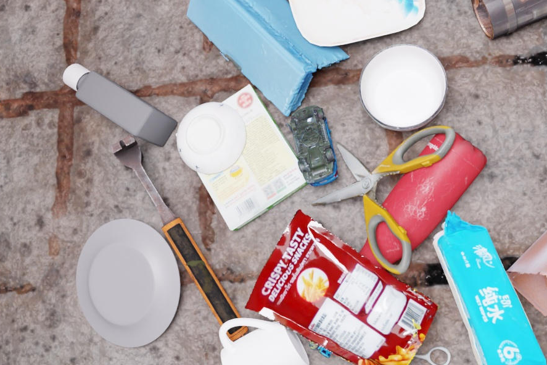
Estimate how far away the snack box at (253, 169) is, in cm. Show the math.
Edge pixels: (206, 103), (269, 209)
Actual size parallel to the image plane ≈ 17.5 cm
Size in pixels = √((269 − 206)² + (209 − 103)²) = 123 px
Focal length ≈ 570 px
Distance from the camera = focal length × actual size / size in pixels = 570 × 17.5 / 123 = 81.1 cm
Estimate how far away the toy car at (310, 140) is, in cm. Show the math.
Edge pixels: (304, 107), (323, 185)
Actual size parallel to the image plane ≈ 11.0 cm
Size in pixels = √((323 − 304)² + (185 − 107)²) = 80 px
Distance from the camera = focal length × actual size / size in pixels = 570 × 11.0 / 80 = 78.4 cm
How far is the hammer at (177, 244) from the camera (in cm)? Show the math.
Edge pixels: (120, 140), (241, 337)
Actual size parallel to the image plane ≈ 31.1 cm
Size in pixels = √((241 − 120)² + (337 − 140)²) = 231 px
Distance from the camera = focal length × actual size / size in pixels = 570 × 31.1 / 231 = 76.7 cm
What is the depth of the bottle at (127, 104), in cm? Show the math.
Edge pixels: (64, 70), (169, 137)
Actual size parallel to the image plane ≈ 18.2 cm
Size in pixels = √((169 − 64)² + (137 − 70)²) = 125 px
Distance from the camera = focal length × actual size / size in pixels = 570 × 18.2 / 125 = 83.0 cm
